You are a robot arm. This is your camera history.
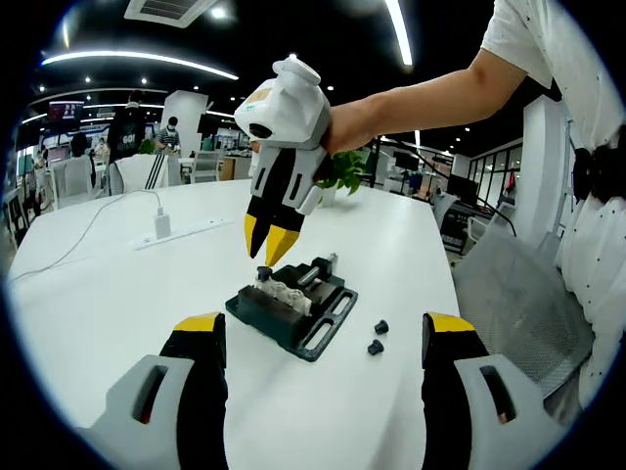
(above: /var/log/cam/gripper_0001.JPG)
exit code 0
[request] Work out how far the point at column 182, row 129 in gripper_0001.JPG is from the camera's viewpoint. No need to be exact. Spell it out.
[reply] Four hundred thirty-six centimetres
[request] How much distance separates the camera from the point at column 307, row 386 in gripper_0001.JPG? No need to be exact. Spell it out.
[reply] Sixteen centimetres
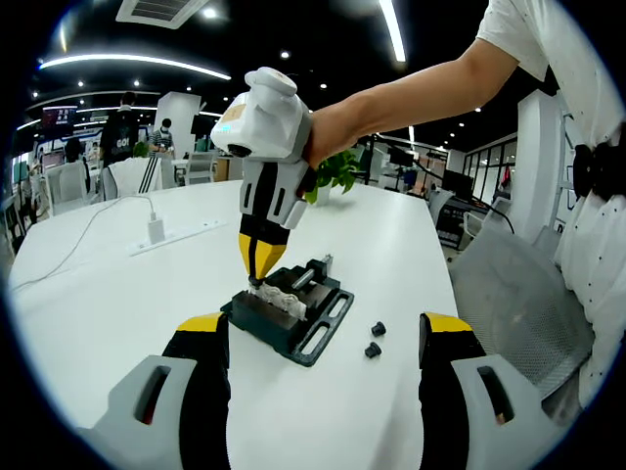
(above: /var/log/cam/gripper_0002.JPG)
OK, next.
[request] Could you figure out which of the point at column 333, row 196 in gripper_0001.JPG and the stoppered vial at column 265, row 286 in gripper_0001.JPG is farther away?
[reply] The point at column 333, row 196 in gripper_0001.JPG
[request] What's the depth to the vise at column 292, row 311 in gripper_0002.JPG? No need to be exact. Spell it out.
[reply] Twenty-one centimetres
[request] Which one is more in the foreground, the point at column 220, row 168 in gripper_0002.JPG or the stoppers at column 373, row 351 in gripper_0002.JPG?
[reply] The stoppers at column 373, row 351 in gripper_0002.JPG
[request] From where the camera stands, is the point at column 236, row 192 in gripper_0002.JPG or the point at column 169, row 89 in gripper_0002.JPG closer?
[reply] The point at column 236, row 192 in gripper_0002.JPG
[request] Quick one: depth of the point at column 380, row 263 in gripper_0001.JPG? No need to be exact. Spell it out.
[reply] Forty-five centimetres
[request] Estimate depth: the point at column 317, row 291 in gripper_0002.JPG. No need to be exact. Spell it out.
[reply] Twenty-eight centimetres
